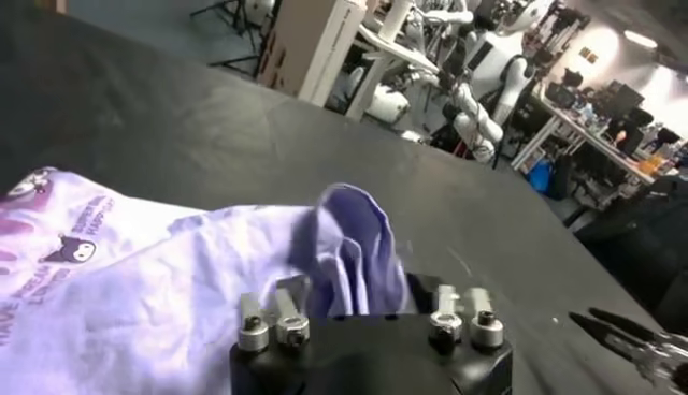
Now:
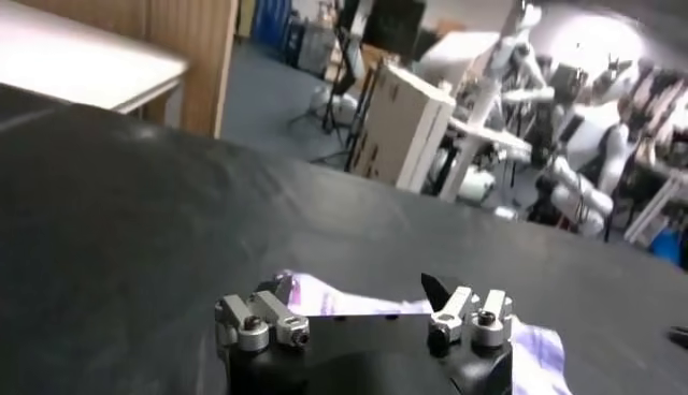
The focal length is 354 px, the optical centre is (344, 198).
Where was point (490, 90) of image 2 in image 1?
[405, 2]
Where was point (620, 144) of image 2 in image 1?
[517, 76]
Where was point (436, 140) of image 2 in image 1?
[343, 49]
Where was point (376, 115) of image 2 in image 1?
[286, 14]
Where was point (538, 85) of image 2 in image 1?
[459, 7]
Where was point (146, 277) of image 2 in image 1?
out of view
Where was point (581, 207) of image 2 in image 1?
[476, 134]
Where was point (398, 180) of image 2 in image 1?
[300, 92]
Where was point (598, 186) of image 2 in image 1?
[493, 115]
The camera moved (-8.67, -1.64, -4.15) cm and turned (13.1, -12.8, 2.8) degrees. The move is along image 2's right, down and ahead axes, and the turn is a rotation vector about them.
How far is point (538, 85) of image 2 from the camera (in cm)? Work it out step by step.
Match in image 1: (459, 7)
Lens distortion: small
With the camera's turn undone = (459, 7) rotated by (-13.1, 12.8, -2.8) degrees = (531, 82)
Shift in x = 531 - 538 = -7 px, too small to triangulate
Depth ≈ 267.2 cm
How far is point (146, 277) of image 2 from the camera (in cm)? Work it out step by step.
Match in image 1: out of view, so can't triangulate
Depth ≈ 29.9 cm
